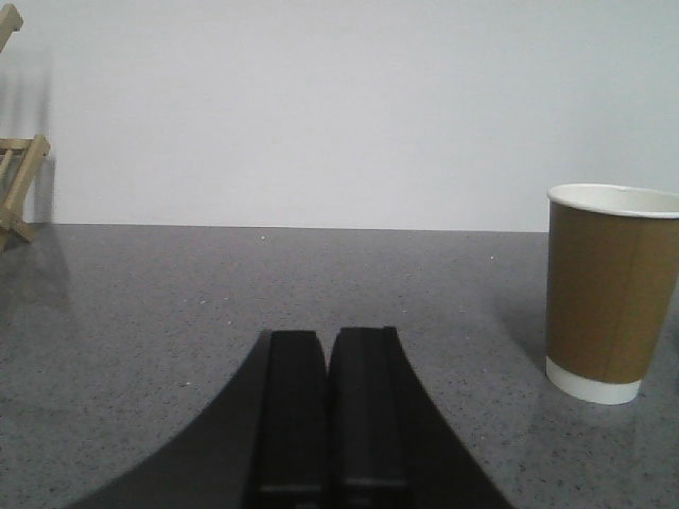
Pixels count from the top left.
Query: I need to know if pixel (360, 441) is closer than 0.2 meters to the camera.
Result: yes
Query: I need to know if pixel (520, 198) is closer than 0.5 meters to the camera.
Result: no
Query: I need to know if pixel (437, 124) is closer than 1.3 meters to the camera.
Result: yes
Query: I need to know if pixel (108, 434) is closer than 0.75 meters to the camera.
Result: yes
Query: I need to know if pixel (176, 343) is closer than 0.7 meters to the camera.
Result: yes
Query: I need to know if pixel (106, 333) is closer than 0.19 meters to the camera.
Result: no
